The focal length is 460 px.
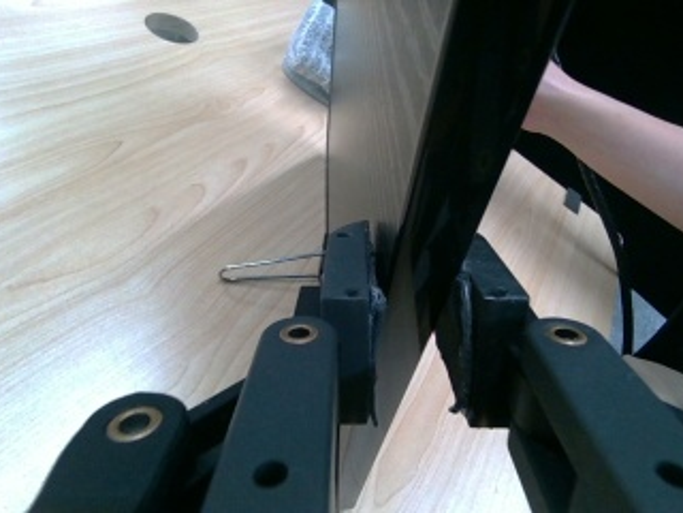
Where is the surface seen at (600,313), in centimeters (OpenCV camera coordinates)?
(25.7, 5.6, 45.0)

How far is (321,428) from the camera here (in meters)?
0.055

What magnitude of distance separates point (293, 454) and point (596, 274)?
519 mm

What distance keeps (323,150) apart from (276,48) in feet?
0.519

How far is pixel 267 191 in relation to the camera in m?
0.367

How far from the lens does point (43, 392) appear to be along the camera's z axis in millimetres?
225

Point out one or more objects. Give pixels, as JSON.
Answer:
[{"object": "small wire clip", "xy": [272, 266]}]

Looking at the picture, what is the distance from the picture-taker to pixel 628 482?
0.046 metres

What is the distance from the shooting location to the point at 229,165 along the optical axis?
36.7 centimetres

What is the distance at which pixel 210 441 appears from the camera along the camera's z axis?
0.225 feet

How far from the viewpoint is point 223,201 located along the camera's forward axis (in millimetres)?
342

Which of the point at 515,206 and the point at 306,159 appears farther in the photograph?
the point at 515,206

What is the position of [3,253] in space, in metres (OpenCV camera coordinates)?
(-0.185, -0.002, 0.258)

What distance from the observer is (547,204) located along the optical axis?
1.755 feet

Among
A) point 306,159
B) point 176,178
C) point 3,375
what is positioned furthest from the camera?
point 306,159

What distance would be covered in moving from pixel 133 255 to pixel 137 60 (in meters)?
0.207

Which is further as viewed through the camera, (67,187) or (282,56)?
(282,56)

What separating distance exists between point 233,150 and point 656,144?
0.347 m
